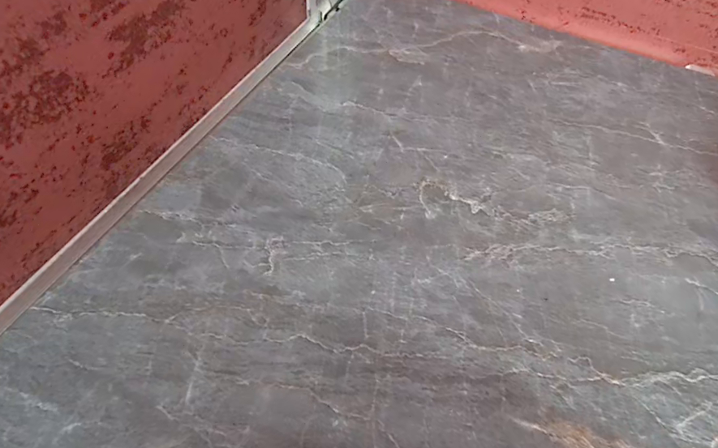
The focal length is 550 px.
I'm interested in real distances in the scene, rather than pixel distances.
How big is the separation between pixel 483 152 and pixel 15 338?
0.248 m

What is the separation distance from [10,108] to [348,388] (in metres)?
0.205

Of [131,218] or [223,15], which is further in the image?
[223,15]

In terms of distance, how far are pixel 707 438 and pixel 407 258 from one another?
0.146 m

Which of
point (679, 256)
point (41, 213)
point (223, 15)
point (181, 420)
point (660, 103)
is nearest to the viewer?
point (181, 420)

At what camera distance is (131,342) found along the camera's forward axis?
23.5 cm

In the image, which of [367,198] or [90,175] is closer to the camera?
[367,198]

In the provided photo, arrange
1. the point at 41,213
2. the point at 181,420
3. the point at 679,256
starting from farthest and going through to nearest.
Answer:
the point at 41,213 > the point at 679,256 > the point at 181,420

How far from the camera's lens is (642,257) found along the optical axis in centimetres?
27.2

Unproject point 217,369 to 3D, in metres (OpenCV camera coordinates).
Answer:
(-0.058, 0.057, 0.227)

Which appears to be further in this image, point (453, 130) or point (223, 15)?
point (223, 15)

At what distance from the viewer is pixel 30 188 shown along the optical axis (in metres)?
0.302

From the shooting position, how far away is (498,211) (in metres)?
0.290

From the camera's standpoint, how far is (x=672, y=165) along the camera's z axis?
1.043 ft

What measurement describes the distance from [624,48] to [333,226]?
0.923ft

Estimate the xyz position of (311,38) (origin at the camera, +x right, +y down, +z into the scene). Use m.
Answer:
(-0.032, -0.120, 0.398)

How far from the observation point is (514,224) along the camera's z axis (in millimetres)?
285

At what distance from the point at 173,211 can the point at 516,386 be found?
0.184 metres

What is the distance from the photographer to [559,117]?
34.7 cm

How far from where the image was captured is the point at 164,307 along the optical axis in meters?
0.247

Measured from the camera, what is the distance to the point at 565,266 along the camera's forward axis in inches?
10.48

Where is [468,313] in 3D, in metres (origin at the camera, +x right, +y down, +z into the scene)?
(0.051, 0.039, 0.247)

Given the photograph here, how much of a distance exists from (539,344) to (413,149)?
13.4 cm
